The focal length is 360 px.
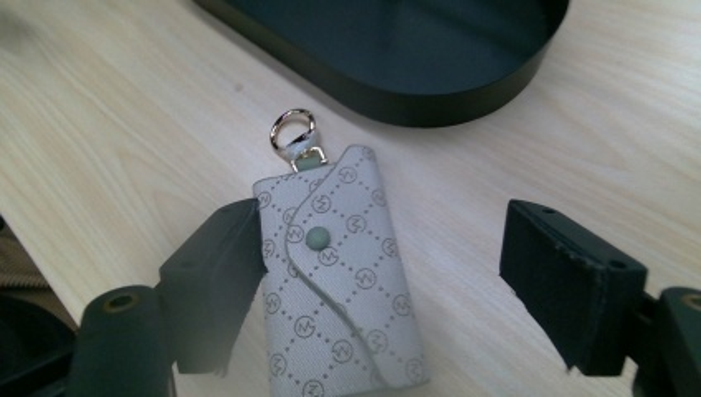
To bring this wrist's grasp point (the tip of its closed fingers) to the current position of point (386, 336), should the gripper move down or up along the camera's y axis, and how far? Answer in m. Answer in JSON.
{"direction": "down", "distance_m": 0.047}

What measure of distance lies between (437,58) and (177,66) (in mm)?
171

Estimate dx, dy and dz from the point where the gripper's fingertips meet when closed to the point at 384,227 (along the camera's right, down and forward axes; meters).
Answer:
(0.006, 0.006, 0.046)

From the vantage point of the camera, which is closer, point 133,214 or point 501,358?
point 501,358

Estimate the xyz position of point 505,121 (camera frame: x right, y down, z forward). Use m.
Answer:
(0.086, -0.042, 0.199)

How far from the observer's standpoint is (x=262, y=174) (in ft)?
0.662

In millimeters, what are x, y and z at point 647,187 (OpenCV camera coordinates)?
(147, -5, 176)

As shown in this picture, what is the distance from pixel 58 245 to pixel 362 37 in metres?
0.217

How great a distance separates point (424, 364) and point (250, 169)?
134mm

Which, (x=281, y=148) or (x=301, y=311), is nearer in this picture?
(x=301, y=311)

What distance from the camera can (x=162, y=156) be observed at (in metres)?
0.214

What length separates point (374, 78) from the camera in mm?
218

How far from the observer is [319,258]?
15.1 cm

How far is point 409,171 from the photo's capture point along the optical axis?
0.193 m

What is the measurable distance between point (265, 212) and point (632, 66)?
0.219 metres

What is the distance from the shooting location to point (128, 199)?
205mm

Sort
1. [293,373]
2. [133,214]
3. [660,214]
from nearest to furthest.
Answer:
[293,373], [660,214], [133,214]

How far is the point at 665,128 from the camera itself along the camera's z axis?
0.186 m

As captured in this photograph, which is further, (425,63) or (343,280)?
(425,63)

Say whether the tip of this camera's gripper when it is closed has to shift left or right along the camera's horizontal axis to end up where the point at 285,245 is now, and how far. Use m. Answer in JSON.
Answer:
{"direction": "left", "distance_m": 0.038}

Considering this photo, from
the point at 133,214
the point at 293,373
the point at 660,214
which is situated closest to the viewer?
the point at 293,373

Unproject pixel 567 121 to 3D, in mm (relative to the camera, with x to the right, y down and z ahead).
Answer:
(119, -42, 194)

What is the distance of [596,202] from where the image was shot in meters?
0.176

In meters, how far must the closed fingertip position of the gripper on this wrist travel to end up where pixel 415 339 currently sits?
0.060

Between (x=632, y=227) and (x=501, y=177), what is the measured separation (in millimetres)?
63

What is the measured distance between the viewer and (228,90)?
22.9 centimetres

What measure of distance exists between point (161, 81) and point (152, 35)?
0.154 ft
